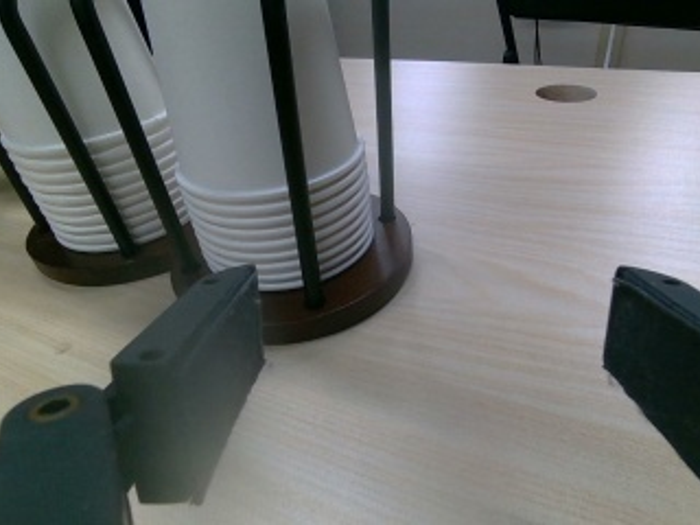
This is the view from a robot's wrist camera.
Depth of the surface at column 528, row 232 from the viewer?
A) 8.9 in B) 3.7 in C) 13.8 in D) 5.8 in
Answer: A
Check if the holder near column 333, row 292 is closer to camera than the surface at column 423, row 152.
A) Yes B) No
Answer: A
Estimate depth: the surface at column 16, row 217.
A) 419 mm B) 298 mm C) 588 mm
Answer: B
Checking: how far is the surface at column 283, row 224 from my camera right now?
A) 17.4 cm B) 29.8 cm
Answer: A
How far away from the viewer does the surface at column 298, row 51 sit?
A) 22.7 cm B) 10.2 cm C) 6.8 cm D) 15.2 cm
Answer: D
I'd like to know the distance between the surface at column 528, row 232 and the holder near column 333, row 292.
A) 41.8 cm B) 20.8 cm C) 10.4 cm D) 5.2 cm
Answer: C
